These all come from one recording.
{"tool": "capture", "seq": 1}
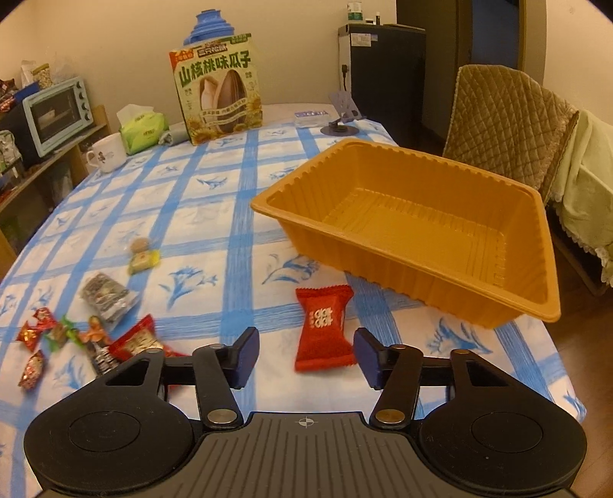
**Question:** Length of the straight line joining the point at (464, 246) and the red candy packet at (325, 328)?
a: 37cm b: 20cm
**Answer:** b: 20cm

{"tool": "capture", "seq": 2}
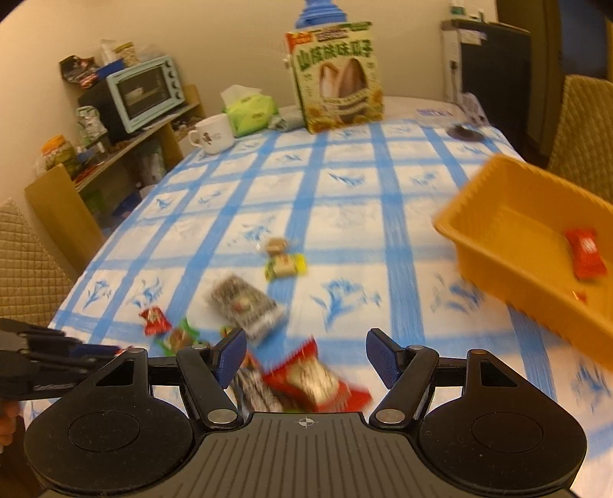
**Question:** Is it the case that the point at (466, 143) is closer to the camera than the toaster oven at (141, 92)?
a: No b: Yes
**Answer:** b: Yes

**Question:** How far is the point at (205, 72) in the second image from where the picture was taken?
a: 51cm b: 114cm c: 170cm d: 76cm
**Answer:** b: 114cm

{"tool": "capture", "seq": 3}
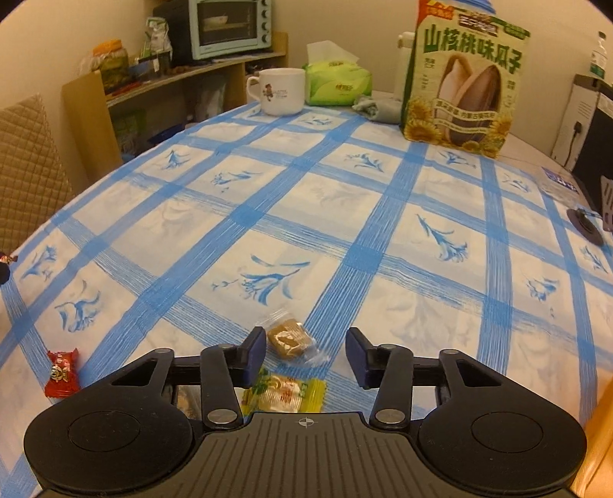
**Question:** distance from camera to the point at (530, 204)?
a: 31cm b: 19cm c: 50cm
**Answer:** a: 31cm

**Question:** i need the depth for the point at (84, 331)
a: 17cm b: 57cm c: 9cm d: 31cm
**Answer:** a: 17cm

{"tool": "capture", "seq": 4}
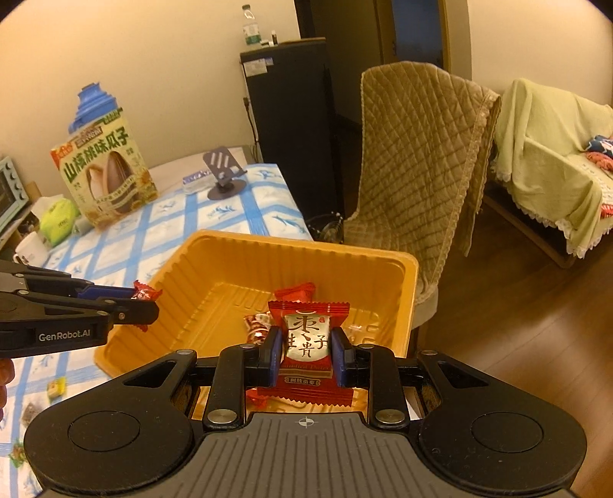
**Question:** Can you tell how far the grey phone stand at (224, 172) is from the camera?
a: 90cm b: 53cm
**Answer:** b: 53cm

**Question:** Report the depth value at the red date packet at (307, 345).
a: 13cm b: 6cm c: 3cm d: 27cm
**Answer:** a: 13cm

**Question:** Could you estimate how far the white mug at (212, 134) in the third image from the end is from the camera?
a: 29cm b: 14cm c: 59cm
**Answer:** c: 59cm

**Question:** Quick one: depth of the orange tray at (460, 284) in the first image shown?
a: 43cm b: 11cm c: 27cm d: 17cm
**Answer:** d: 17cm

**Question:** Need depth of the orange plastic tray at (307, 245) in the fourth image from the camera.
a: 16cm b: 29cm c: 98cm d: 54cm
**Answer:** b: 29cm

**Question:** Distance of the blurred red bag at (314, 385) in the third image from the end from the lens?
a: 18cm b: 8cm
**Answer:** a: 18cm

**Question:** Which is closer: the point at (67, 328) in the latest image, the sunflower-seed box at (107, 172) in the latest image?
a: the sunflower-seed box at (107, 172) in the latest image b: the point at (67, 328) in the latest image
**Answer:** b: the point at (67, 328) in the latest image

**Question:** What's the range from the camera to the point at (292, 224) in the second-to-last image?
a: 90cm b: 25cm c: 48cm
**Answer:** b: 25cm

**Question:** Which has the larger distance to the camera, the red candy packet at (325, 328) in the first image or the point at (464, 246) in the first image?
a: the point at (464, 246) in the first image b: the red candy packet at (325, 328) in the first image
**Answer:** a: the point at (464, 246) in the first image

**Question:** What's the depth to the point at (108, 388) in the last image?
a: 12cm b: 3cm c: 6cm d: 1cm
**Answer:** c: 6cm

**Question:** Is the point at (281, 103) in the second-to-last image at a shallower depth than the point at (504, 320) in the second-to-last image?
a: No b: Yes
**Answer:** a: No

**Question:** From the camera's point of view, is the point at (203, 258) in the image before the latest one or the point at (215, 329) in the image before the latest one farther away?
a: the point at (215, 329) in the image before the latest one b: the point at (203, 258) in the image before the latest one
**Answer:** b: the point at (203, 258) in the image before the latest one

